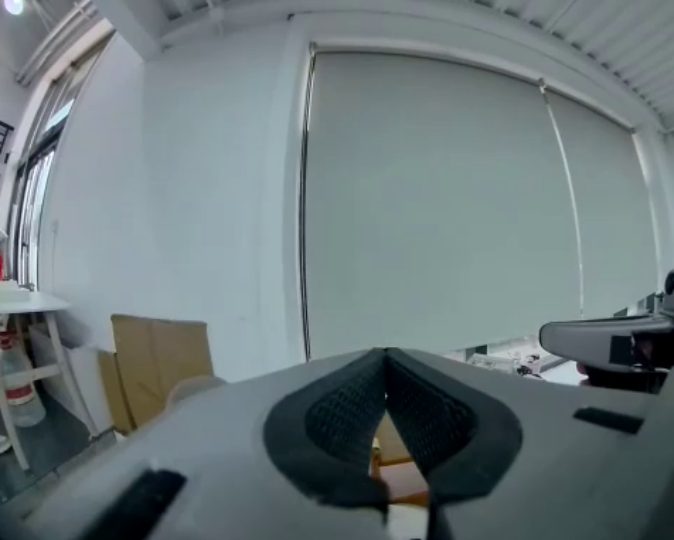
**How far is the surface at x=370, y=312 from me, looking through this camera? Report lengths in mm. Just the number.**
1001

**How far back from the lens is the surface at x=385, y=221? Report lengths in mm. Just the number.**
978

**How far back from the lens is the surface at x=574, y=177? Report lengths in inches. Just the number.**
32.6

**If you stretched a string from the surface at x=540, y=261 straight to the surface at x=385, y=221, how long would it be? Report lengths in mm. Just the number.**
953

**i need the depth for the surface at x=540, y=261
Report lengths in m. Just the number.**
0.887

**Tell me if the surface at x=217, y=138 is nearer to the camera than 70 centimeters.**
no

